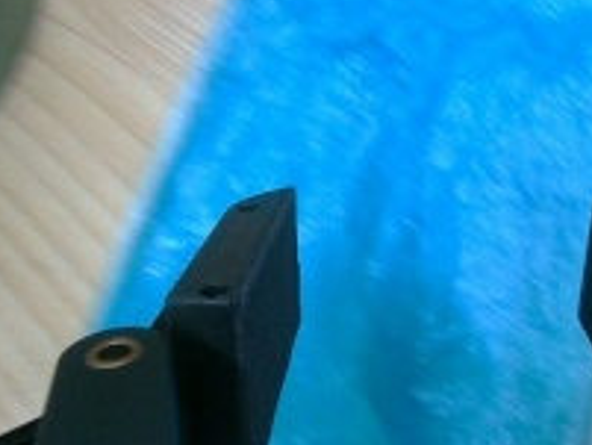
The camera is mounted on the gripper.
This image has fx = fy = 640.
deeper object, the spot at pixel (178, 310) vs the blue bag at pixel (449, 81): the blue bag at pixel (449, 81)
